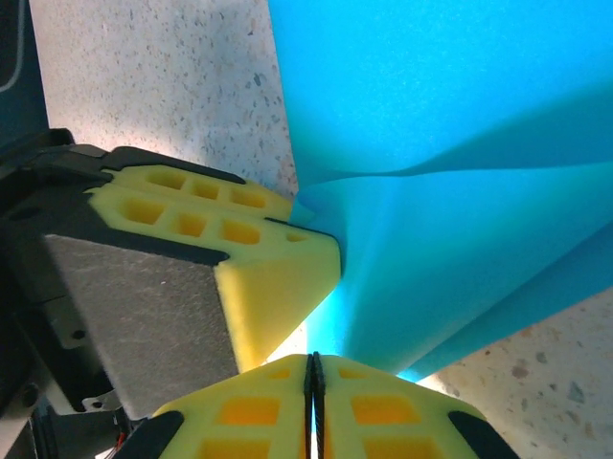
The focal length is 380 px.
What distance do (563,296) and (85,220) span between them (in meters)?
0.095

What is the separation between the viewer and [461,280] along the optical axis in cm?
7.9

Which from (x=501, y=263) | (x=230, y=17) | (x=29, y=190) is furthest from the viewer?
(x=230, y=17)

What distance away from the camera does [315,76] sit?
0.342 ft

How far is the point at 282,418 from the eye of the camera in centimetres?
6.0

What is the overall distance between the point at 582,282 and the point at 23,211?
114 millimetres

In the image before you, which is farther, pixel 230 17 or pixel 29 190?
pixel 230 17

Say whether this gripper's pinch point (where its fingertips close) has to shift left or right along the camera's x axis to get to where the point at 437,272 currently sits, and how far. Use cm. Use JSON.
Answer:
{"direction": "right", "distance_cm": 2.7}

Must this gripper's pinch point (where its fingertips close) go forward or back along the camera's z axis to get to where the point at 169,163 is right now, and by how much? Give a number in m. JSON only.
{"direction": "forward", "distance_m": 0.022}

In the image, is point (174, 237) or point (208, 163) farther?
point (208, 163)

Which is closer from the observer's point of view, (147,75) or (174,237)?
(174,237)

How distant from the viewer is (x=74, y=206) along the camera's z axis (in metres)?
0.082

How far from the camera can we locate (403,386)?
7.0 centimetres

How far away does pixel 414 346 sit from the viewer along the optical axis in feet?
0.303

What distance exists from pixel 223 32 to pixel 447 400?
5.59 inches

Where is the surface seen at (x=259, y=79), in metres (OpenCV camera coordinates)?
(-0.017, -0.053, 0.129)

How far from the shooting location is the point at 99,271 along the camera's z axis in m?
0.075

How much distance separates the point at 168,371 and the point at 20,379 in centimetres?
3.7

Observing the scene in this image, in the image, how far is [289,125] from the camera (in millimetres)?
117

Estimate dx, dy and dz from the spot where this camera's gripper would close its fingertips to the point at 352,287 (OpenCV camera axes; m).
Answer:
(0.011, -0.020, 0.011)

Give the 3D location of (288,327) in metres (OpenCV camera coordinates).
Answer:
(-0.005, 0.025, 0.098)

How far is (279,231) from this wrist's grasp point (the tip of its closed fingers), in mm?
37

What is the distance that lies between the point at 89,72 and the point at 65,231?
0.295 meters

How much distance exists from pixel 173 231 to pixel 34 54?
1.904 feet

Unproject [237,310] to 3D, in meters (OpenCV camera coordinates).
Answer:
(-0.015, 0.017, 0.082)

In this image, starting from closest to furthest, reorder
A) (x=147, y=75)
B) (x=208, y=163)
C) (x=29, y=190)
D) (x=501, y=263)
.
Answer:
(x=501, y=263), (x=29, y=190), (x=208, y=163), (x=147, y=75)

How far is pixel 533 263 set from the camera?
0.225 ft
